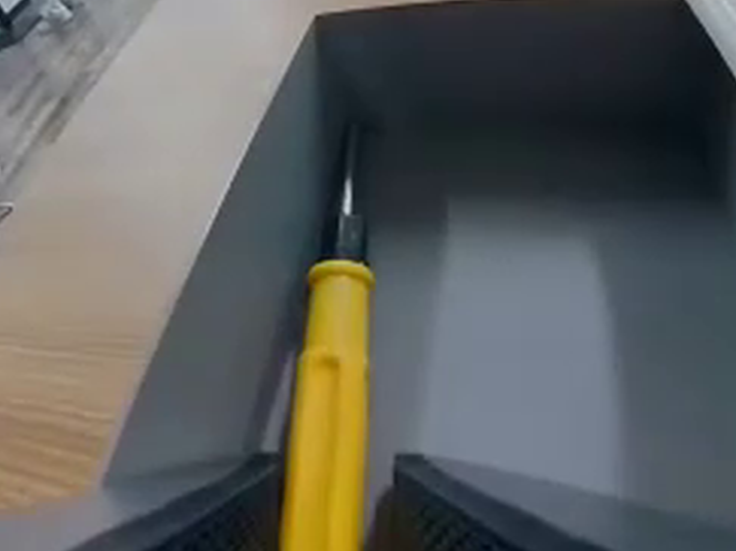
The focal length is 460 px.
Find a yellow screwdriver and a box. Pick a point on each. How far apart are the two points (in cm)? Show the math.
Yellow screwdriver: pixel (322, 413), depth ≈ 10.9 cm
Box: pixel (628, 258), depth ≈ 12.5 cm
Gap across the image ≈ 10.0 cm
Depth gap = 12.5 − 10.9 = 1.6 cm
Straight-line distance = √(gap across the image² + depth gap²) = √(10.0² + 1.6²) = 10.1 cm
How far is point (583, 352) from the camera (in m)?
0.113
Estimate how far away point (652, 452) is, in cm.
9.3
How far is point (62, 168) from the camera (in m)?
0.229
